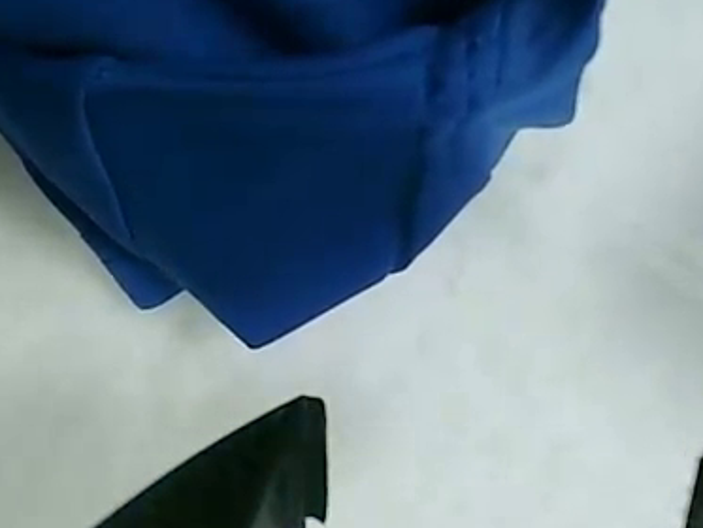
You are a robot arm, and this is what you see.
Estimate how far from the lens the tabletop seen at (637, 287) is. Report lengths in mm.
171 mm

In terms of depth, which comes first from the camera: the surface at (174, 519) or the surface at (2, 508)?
the surface at (174, 519)

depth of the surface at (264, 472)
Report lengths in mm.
112 mm

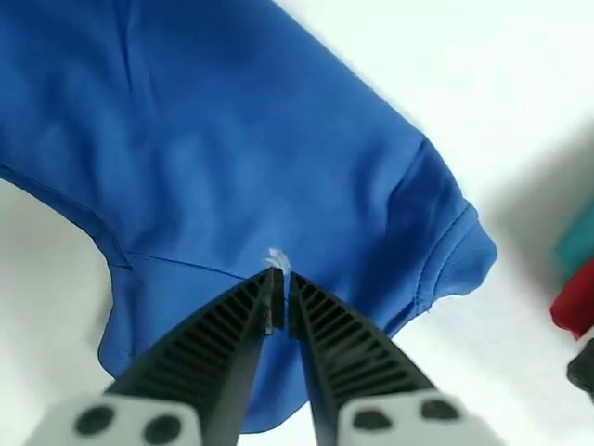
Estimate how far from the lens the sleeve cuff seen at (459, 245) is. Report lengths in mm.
216 mm

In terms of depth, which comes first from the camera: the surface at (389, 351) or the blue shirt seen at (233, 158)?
the surface at (389, 351)

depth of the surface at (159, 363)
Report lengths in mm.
91 mm

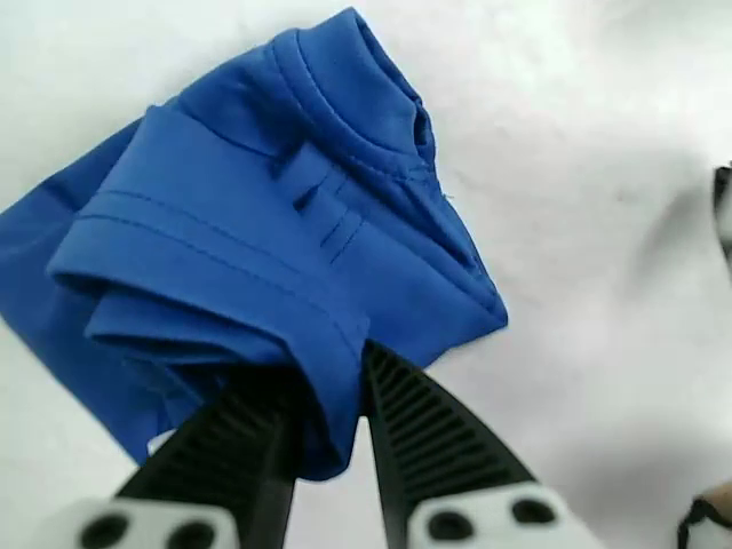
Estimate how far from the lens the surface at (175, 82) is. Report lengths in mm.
181 mm

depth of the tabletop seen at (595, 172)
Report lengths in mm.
189 mm

